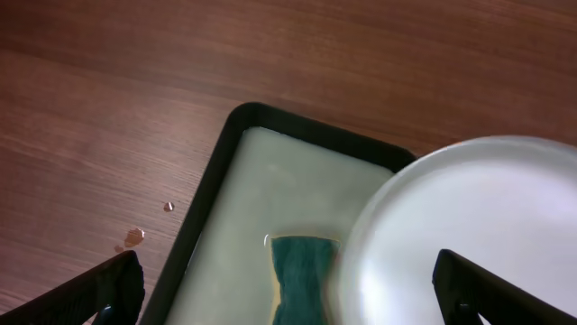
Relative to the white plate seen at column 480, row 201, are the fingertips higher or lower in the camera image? lower
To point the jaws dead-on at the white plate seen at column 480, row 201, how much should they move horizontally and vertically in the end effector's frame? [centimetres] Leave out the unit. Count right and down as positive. +12.6, +3.4
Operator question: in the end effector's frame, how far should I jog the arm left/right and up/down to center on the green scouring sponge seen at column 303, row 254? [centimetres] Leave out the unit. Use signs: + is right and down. +1.3, +10.5
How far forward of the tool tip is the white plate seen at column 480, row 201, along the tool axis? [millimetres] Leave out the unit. 89
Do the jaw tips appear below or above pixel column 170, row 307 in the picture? above
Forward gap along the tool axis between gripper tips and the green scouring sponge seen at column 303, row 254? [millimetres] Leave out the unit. 117
